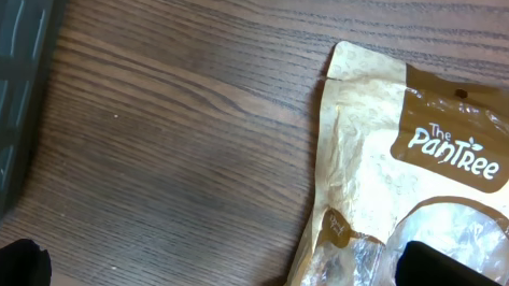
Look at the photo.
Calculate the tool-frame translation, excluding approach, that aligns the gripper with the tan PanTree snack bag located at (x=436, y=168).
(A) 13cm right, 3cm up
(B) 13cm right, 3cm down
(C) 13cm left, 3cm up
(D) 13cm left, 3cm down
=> B
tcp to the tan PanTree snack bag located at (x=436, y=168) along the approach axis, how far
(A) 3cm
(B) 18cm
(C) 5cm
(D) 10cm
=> D
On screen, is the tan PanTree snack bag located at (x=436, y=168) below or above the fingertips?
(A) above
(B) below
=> A
